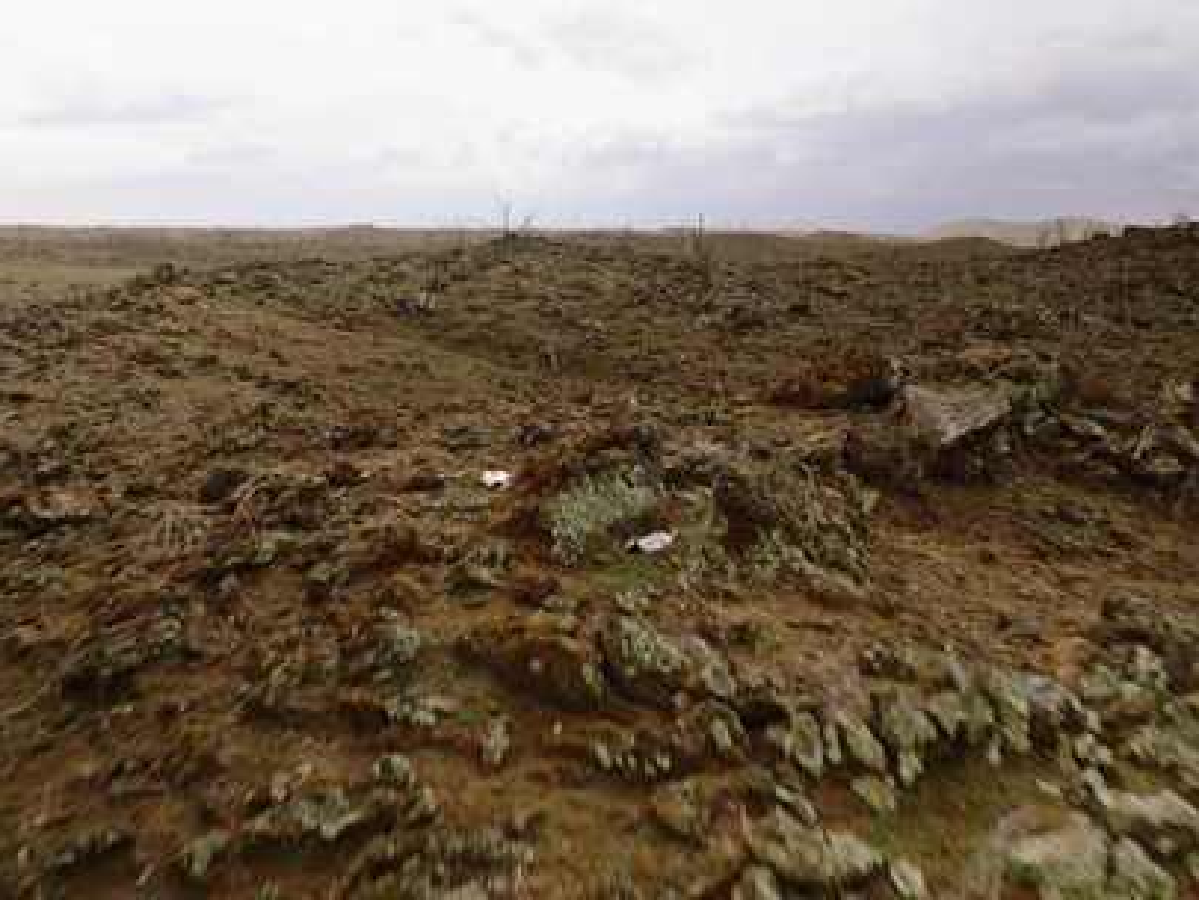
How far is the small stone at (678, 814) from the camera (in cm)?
259.4
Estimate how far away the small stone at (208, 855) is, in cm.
249.8
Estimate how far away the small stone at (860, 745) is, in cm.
290.1
